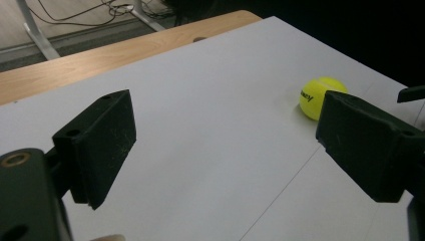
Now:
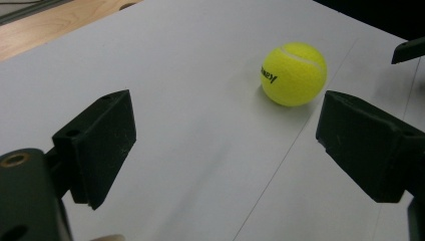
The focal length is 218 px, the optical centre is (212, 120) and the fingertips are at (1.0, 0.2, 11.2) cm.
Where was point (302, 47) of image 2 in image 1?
[332, 80]
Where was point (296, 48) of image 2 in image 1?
[328, 80]
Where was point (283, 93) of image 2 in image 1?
[316, 109]
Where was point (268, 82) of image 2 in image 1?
[305, 101]
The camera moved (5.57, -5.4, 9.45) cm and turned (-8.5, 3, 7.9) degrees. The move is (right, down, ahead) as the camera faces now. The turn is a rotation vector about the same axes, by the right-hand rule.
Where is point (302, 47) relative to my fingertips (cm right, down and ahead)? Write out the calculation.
In image 1: (332, 80)
Lens distortion: small
Without the rotation = (332, 80) rotated by (8.5, -3, -7.9) degrees = (314, 31)
Parallax in y = 31 - 47 = -16 px
Pixels from centre = 31 - 120 = -89 px
Depth = (focal length × move down - pixels from centre × move ahead) / parallax = (218 × (-5.4) - (-89) × 9.45) / (-16) = (-1177.2 - (-841.05)) / (-16) = -336.15 / (-16) = 21.0 cm
Right of the camera = (x - centre x) × depth / focal length = (302 - 212) × 21.0 / 218 = 8.7 cm
Down from the camera = (y - centre y) × depth / focal length = (47 - 120) × 21.0 / 218 = -7.0 cm
Offset = (right, down, depth) - fingertips = (8.7, -7.0, 21.0) - (1.0, 0.2, 11.2) = (7.7, -7.2, 9.8) cm
Between the fingers? no
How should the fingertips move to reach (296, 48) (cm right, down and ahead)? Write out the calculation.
In image 1: (328, 80)
Lens distortion: small
Without the rotation = (328, 80) rotated by (8.5, -3, -7.9) degrees = (310, 32)
Parallax in y = 32 - 48 = -16 px
Pixels from centre = 32 - 120 = -88 px
Depth = (focal length × move down - pixels from centre × move ahead) / parallax = (218 × (-5.4) - (-88) × 9.45) / (-16) = (-1177.2 - (-831.6)) / (-16) = -345.6 / (-16) = 21.6 cm
Right of the camera = (x - centre x) × depth / focal length = (296 - 212) × 21.6 / 218 = 8.3 cm
Down from the camera = (y - centre y) × depth / focal length = (48 - 120) × 21.6 / 218 = -7.1 cm
Offset = (right, down, depth) - fingertips = (8.3, -7.1, 21.6) - (1.0, 0.2, 11.2) = (7.3, -7.3, 10.4) cm
Between the fingers? no
